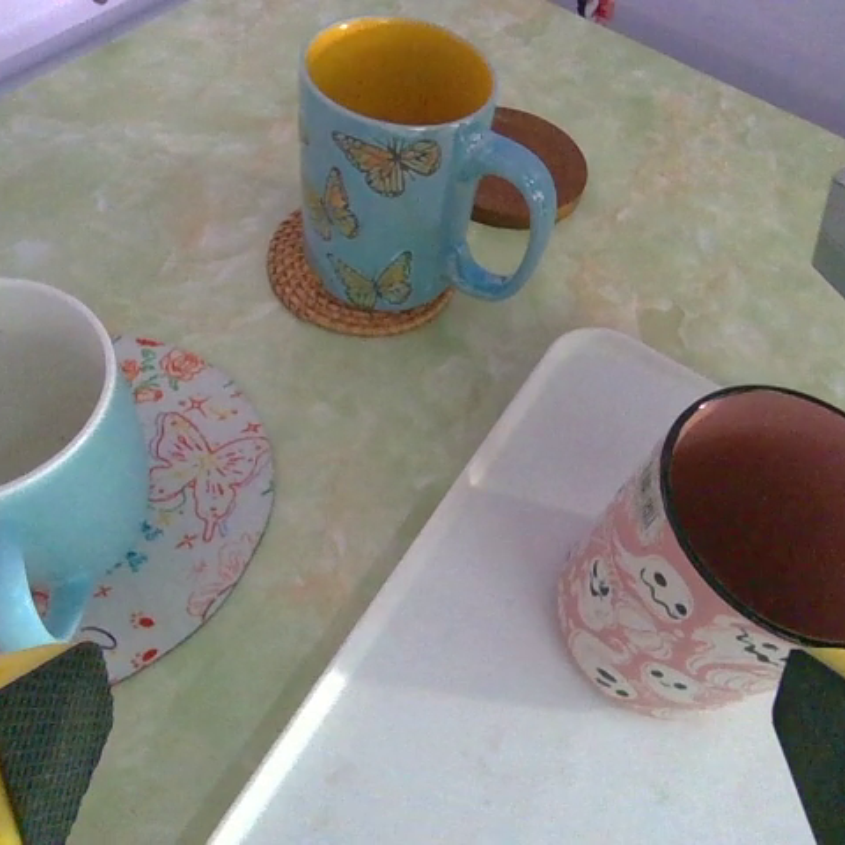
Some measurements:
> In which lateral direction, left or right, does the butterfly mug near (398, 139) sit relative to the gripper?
Left!
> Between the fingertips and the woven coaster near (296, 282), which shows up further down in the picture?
In the picture, the fingertips appear further down.
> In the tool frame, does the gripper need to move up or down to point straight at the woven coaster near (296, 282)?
For pointing at the woven coaster near (296, 282), the required vertical shift in the end effector's frame is down.
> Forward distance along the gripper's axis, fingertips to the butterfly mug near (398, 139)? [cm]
Looks like 22.7 centimetres.
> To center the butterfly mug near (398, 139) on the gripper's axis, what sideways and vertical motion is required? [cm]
It's 1.9 centimetres to the left and 3.6 centimetres up in the gripper's frame.
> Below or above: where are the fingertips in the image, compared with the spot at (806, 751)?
In the image, the fingertips are above the spot at (806, 751).
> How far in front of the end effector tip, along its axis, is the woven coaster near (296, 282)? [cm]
Approximately 29.3 centimetres.
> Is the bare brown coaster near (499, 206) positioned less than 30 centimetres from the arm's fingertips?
nope
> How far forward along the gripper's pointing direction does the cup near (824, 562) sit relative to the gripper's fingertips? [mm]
107 millimetres ahead.
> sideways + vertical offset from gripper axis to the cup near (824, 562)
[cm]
The sideways and vertical offset from the gripper's axis to the cup near (824, 562) is 12.5 centimetres to the right and 7.7 centimetres down.
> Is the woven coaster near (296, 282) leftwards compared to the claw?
yep
